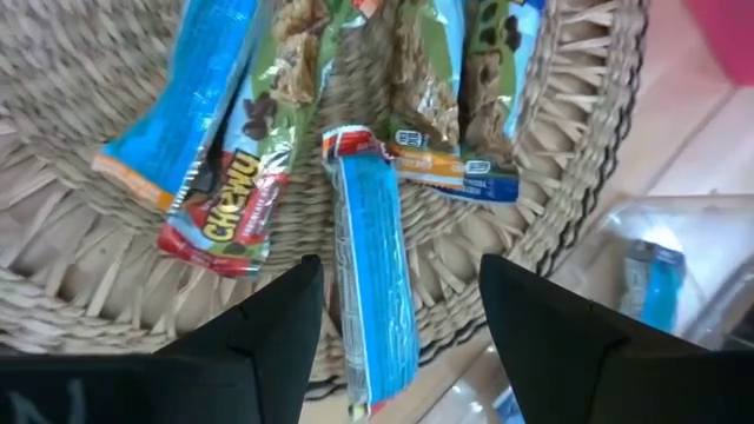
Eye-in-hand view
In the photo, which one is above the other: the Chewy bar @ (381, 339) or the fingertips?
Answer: In the photo, the fingertips are above the Chewy bar @ (381, 339).
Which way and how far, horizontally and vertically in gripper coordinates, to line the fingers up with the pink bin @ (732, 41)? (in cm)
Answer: To center the pink bin @ (732, 41) on the tool axis, the gripper moves 19.8 cm to the right and 6.9 cm up.
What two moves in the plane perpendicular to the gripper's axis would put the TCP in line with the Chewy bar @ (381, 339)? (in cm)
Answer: To line the gripper up with the Chewy bar @ (381, 339) in its own frame, it should move 0.8 cm to the left and 5.4 cm down.
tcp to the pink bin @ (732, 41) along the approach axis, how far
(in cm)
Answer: Along where the gripper points, the separation between its tips and the pink bin @ (732, 41) is 14.7 cm.
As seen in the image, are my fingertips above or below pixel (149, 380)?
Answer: The fingertips appear above pixel (149, 380) in the image.
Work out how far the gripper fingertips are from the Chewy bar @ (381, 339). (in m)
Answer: Straight-line range from the fingertips to the Chewy bar @ (381, 339): 0.066 m.
